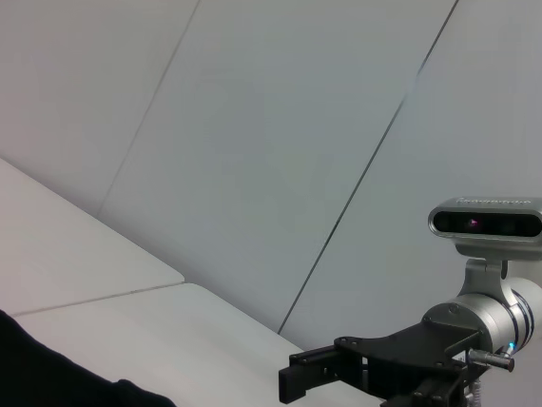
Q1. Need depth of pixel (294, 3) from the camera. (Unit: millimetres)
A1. 871

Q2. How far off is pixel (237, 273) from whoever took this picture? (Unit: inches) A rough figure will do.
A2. 36

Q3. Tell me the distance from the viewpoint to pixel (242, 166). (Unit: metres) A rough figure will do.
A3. 0.91

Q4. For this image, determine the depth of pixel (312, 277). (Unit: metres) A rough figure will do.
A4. 0.88

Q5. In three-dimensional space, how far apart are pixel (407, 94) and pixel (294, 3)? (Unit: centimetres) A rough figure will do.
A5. 22

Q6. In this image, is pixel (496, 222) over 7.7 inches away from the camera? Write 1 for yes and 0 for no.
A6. 1

